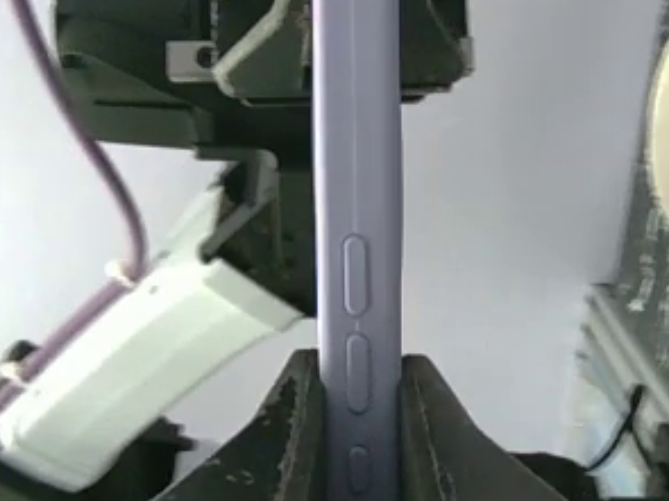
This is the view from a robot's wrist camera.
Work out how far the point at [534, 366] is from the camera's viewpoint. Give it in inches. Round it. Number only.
34
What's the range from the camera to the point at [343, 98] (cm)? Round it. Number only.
12
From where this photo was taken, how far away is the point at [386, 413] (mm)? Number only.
126
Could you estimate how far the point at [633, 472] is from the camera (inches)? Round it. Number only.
27
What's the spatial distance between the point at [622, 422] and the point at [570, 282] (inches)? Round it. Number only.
6
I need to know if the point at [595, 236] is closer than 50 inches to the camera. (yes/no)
Yes
